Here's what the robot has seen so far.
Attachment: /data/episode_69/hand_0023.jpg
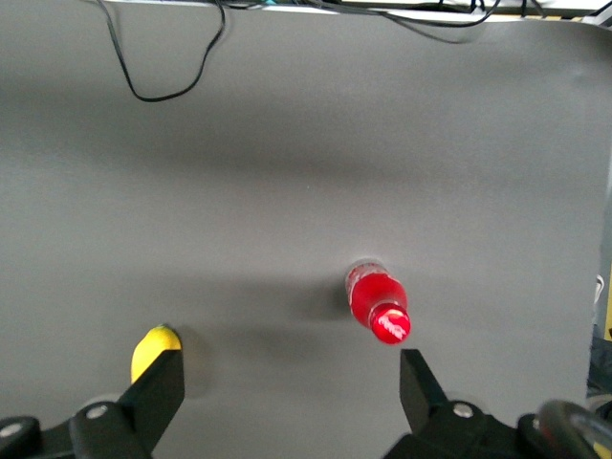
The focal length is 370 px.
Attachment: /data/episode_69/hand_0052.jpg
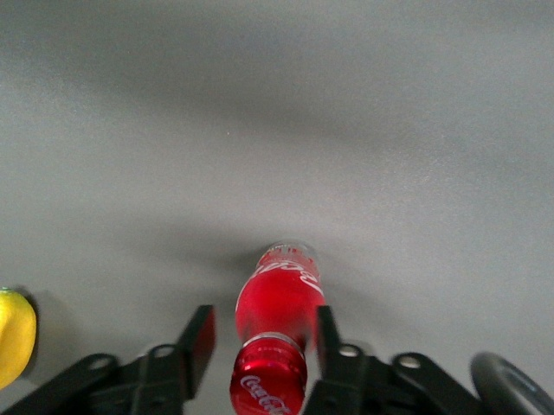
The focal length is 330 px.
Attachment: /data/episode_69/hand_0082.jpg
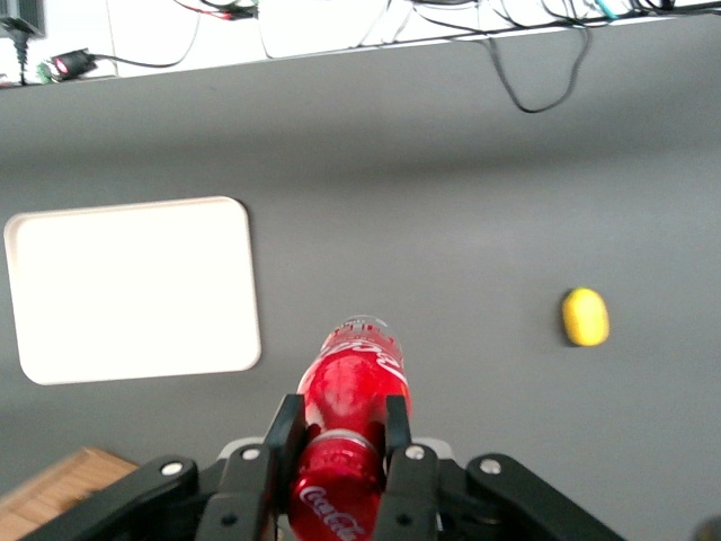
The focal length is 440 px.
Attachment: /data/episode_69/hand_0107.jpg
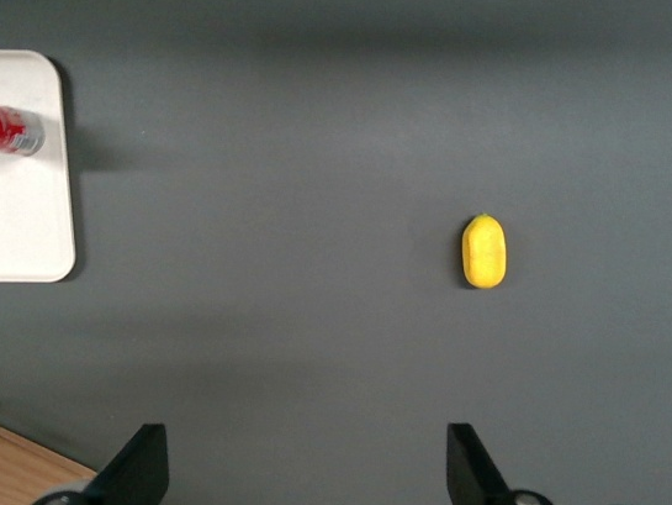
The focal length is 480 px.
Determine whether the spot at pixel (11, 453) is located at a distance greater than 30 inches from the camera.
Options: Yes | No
No
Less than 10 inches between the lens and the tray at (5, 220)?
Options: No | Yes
No
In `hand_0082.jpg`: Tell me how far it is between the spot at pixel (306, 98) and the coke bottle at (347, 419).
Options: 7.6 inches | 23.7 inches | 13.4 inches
23.7 inches
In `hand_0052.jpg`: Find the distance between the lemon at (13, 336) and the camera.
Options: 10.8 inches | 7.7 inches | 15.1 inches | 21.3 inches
10.8 inches
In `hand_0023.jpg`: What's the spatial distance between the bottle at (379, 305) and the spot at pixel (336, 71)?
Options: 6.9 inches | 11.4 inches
11.4 inches
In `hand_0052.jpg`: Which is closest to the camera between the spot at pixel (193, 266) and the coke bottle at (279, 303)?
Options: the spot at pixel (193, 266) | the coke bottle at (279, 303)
the coke bottle at (279, 303)
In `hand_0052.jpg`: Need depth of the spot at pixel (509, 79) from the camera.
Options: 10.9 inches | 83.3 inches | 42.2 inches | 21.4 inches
10.9 inches
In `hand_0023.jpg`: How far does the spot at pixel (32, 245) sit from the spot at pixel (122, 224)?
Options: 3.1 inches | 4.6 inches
4.6 inches
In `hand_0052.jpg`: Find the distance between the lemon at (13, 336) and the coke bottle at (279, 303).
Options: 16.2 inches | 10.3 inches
10.3 inches
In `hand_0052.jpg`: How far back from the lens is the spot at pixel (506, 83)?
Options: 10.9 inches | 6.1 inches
10.9 inches
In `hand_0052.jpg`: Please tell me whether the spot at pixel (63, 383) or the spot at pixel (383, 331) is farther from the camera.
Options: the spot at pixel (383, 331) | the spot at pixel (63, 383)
the spot at pixel (383, 331)
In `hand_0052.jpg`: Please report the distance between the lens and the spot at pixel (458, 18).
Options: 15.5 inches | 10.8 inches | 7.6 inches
10.8 inches
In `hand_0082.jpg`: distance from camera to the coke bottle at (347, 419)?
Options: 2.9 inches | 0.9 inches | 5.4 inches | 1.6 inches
5.4 inches
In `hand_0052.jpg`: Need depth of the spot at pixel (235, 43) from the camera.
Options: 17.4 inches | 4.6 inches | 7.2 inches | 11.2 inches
11.2 inches
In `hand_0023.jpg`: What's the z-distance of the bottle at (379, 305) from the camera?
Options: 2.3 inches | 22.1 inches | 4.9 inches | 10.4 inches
10.4 inches
